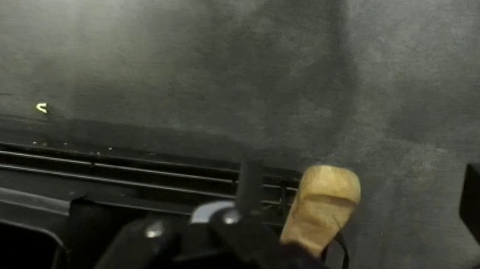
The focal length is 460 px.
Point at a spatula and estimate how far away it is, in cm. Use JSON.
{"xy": [323, 202], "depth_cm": 20.2}
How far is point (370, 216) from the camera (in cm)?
41.0
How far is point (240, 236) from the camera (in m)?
0.11
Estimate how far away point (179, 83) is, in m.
0.38
